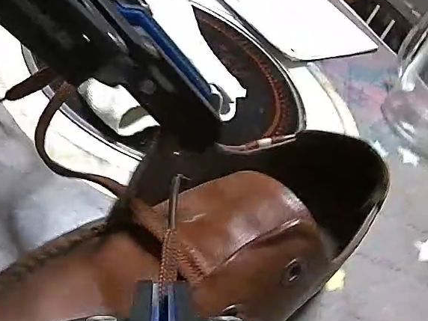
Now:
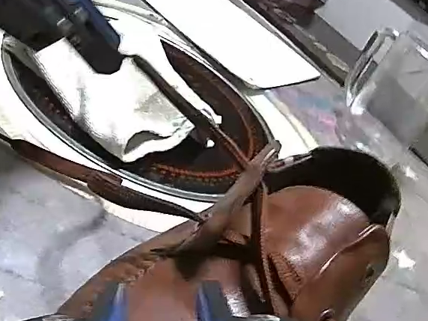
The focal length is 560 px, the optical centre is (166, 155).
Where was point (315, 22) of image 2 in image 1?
out of view
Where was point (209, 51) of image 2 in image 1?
[251, 21]
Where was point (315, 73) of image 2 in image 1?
[372, 46]
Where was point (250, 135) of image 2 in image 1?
[278, 108]
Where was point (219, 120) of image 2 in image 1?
[241, 94]
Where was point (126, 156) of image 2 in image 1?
[122, 129]
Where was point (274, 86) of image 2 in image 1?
[319, 58]
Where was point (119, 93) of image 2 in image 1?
hidden
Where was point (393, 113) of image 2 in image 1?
out of view
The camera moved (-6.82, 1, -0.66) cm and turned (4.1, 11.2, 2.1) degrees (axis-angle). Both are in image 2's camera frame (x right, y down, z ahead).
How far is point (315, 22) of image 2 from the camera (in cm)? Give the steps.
Same point in image 1: out of view, so can't triangulate
Depth by eye ≈ 249.1 cm
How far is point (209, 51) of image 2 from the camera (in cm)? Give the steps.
Same point in image 1: (251, 21)
Lens distortion: small
With the camera's turn undone = (251, 21) rotated by (-4.1, -11.2, -2.1) degrees = (136, 63)
Disparity in x = 136 − 209 = -73 px
Pixels from centre = 136 − 166 = -30 px
Depth = (focal length × move right − pixels from centre × move ahead) ÷ disparity = (560 × (-6.82) − (-30) × (-0.66)) ÷ (-73) = (-3819.2 − 19.8) ÷ (-73) = -3839 ÷ (-73) = 52.6 cm
